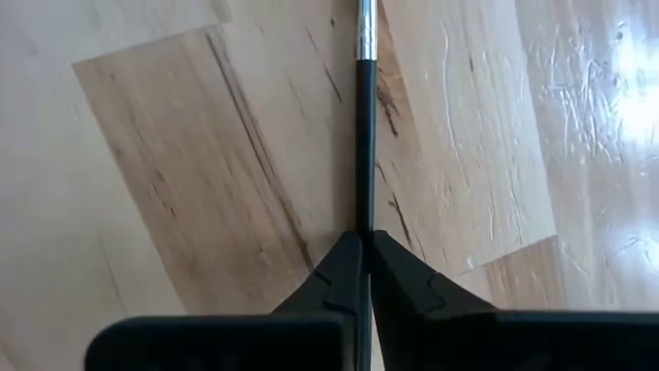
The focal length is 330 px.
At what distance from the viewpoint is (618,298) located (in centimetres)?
11.7

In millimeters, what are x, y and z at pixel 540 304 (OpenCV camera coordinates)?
(68, 40, 111)

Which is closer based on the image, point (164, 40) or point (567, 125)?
point (164, 40)

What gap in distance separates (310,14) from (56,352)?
0.11 m

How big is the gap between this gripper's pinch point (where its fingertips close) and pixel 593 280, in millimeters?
79

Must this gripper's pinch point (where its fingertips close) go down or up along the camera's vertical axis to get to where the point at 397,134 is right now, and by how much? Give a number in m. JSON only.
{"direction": "up", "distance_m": 0.033}

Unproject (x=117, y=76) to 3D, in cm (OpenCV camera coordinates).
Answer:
(-5.1, -2.5, 7.7)

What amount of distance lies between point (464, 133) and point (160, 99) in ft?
0.26

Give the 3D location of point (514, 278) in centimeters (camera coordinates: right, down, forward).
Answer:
(5.7, 3.0, 10.7)

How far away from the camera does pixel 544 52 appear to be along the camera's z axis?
0.10 m

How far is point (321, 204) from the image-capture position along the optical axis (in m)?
0.09

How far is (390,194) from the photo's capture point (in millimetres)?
94

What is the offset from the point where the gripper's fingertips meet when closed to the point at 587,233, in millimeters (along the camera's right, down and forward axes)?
(72, -3, 0)

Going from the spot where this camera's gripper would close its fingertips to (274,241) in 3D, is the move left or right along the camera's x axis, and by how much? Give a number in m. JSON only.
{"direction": "left", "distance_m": 0.027}

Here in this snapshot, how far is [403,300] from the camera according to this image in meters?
0.07

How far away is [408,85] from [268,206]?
50 mm

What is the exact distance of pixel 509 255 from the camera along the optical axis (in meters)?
0.10

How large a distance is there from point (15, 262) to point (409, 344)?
0.09 meters

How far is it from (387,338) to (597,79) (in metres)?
0.10

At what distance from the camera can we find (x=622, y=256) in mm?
114

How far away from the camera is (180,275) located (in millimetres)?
88

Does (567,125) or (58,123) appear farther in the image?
(567,125)

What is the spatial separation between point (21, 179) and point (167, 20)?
0.05 m

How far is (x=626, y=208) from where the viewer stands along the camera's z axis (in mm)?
111
